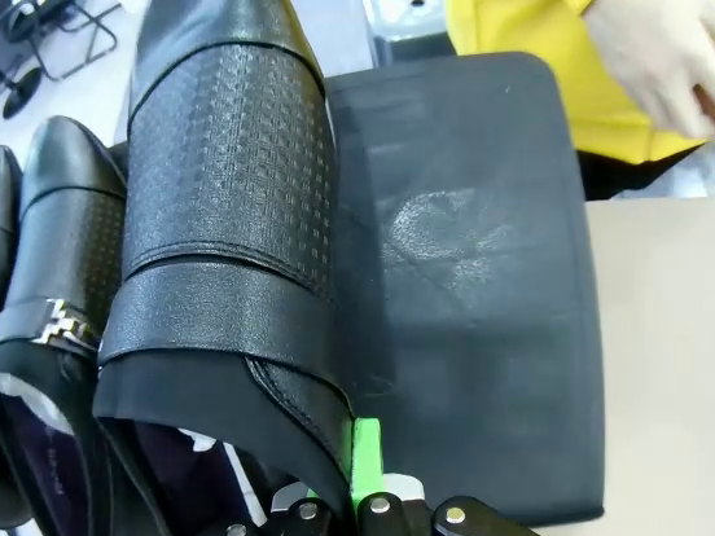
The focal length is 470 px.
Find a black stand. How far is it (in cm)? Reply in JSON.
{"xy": [478, 298], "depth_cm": 22.3}
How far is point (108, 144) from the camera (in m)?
1.70
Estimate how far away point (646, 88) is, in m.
0.23
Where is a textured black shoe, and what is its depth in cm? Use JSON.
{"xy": [232, 247], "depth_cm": 11.0}
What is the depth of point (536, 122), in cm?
21.1
